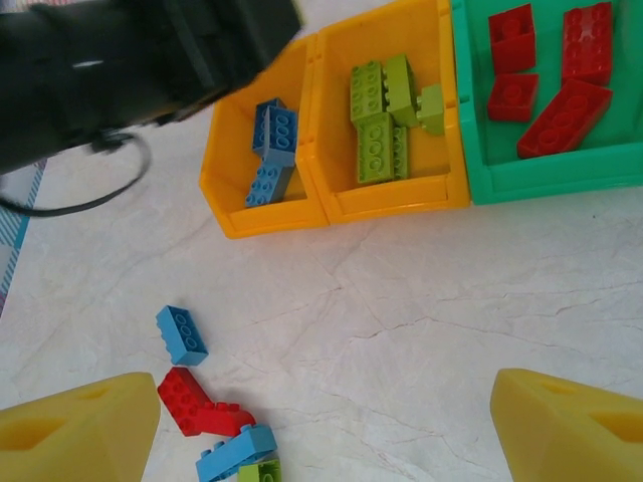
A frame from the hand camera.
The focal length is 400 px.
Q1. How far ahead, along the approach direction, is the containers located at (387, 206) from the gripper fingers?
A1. Something like 23.8 cm.

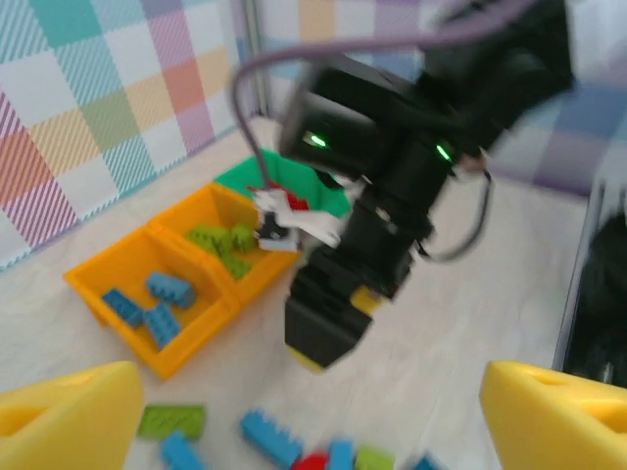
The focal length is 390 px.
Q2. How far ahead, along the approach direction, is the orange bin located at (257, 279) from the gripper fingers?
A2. Something like 34.7 cm.

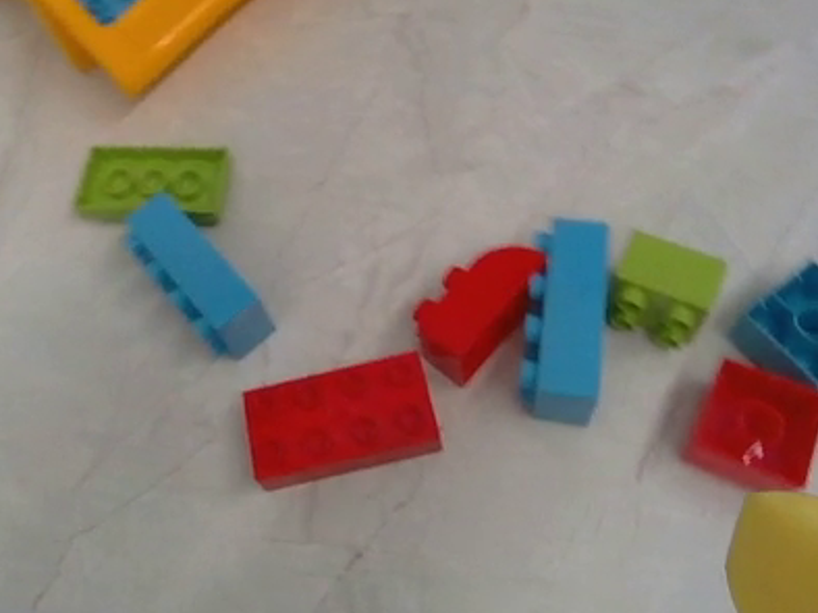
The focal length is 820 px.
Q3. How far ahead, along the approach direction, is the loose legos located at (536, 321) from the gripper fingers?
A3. Something like 16.2 cm.

